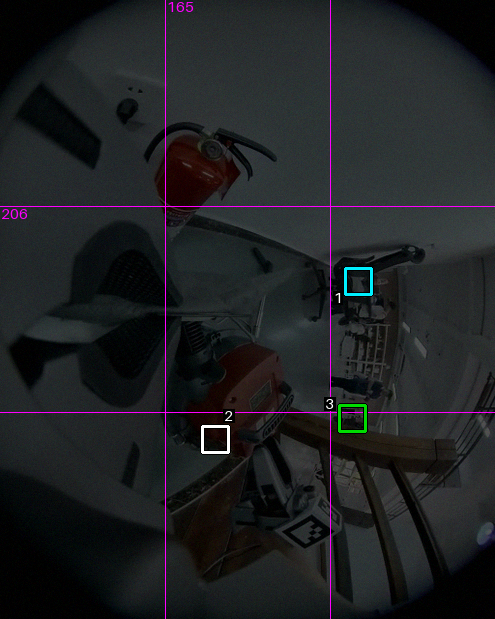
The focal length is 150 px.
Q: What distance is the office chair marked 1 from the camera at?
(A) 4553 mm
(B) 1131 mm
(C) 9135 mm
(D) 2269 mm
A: B
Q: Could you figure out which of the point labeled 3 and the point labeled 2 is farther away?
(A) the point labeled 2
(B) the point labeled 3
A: B
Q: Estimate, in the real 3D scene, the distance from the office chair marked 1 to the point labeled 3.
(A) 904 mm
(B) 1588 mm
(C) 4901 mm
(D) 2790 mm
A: C
